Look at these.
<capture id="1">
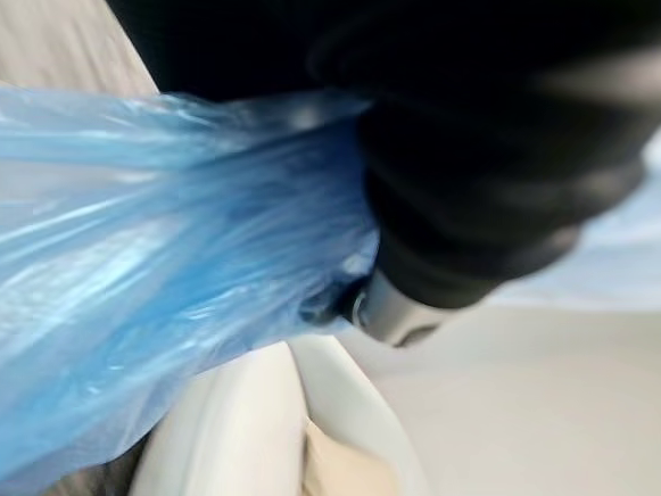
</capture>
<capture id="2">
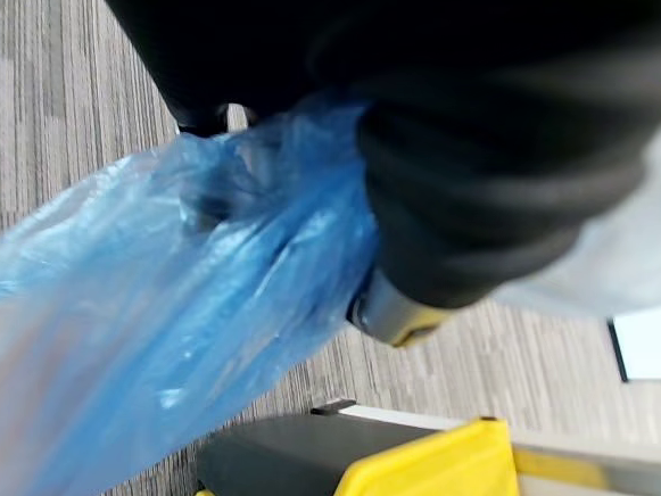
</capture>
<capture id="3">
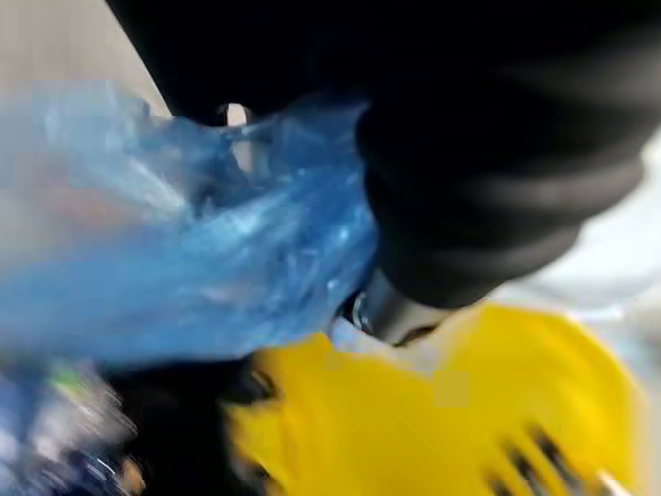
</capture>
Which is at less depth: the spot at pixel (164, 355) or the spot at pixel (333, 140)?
the spot at pixel (333, 140)

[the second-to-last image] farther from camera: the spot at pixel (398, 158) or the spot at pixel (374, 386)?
the spot at pixel (374, 386)

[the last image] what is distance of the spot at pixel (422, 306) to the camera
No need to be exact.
about 0.09 meters

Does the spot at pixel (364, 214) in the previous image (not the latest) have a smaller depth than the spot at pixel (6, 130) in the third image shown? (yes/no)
yes

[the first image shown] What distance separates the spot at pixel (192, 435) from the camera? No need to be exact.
about 0.67 meters

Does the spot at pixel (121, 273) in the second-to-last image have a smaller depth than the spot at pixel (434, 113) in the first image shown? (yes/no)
no

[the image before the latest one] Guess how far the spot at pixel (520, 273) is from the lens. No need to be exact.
about 0.07 meters

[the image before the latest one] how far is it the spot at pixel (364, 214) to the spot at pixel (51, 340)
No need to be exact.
about 0.09 meters

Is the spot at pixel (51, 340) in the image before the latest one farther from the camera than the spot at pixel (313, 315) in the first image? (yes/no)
no

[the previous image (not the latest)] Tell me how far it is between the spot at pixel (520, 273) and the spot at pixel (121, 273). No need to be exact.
about 0.10 meters

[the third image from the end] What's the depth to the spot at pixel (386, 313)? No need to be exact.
about 0.11 meters

